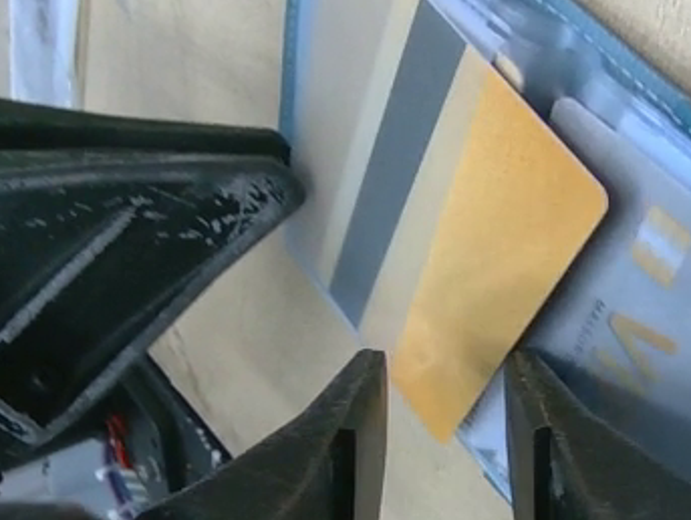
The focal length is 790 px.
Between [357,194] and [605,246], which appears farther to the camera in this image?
[357,194]

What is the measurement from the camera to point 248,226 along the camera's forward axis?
0.606 ft

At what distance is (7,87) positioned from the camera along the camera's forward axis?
49.4 cm

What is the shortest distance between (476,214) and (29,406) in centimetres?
11.2

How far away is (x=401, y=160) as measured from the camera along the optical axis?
0.498ft

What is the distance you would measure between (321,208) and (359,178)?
0.022 metres

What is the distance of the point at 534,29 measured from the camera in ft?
0.403

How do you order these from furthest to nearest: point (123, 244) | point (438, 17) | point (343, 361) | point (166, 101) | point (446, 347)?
1. point (166, 101)
2. point (343, 361)
3. point (123, 244)
4. point (446, 347)
5. point (438, 17)

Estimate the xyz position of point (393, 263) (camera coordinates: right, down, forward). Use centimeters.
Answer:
(1.0, 0.1, 16.5)

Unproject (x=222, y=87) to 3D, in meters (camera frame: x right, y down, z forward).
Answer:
(-0.036, -0.051, 0.244)

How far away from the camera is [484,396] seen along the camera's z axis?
0.159 metres

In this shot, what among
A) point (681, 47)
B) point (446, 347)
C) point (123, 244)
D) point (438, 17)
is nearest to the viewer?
point (681, 47)

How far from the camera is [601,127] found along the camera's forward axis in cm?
11.6

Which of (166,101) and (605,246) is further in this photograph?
(166,101)

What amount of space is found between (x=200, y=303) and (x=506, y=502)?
0.570ft

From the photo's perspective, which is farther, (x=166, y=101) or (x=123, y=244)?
(x=166, y=101)

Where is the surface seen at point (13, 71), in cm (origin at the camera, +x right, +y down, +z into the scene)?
(-17.4, -9.9, 44.5)

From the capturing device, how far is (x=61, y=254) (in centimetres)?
18.0

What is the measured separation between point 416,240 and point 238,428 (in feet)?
0.640

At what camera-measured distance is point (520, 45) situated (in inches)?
4.86

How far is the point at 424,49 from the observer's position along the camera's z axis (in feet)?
0.451

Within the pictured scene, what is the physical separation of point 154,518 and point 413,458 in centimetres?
14.4
